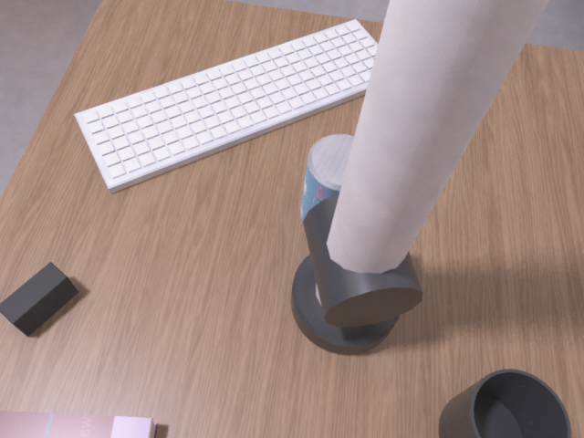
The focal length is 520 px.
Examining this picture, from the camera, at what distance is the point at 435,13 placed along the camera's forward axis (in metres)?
0.220

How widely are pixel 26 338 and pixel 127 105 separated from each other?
0.314m

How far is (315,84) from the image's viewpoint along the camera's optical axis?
0.716 m

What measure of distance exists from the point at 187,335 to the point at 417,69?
1.286ft

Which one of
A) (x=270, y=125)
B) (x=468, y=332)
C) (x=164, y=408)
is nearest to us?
(x=164, y=408)

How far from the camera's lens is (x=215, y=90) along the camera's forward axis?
0.703 m

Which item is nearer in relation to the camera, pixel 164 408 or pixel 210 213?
pixel 164 408

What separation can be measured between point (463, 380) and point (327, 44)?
491mm

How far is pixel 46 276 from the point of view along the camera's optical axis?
52.5cm

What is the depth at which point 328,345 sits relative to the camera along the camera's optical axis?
0.526 metres

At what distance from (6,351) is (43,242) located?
0.411 ft

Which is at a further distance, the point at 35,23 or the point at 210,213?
the point at 35,23

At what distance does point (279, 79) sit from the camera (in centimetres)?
72.0

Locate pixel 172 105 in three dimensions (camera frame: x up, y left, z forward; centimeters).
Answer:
(14.9, 15.7, 68.2)

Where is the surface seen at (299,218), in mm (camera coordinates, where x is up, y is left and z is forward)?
(1, -9, 624)

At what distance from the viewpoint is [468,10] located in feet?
0.696

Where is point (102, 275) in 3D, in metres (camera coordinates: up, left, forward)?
(-0.062, 0.208, 0.573)

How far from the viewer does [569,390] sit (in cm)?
53.8

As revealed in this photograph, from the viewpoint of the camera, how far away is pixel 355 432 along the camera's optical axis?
1.657 feet

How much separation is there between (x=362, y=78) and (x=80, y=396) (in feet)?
1.728

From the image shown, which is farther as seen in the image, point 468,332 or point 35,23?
point 35,23

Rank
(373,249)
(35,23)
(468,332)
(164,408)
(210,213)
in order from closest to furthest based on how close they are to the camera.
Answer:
(373,249), (164,408), (468,332), (210,213), (35,23)

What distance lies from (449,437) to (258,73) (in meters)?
0.506
